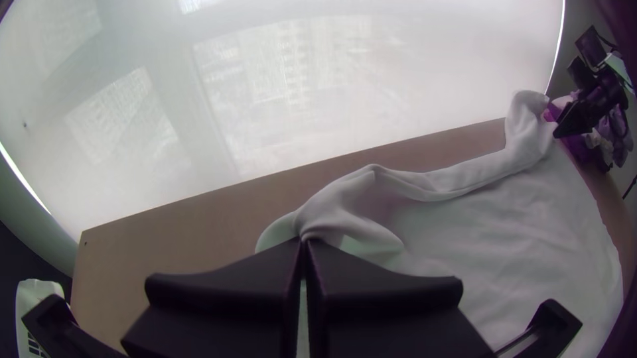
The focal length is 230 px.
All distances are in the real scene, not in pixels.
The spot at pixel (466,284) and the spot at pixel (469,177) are 12 cm apart.
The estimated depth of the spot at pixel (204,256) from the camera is 20 cm.
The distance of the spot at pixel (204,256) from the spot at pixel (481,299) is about 26 cm.
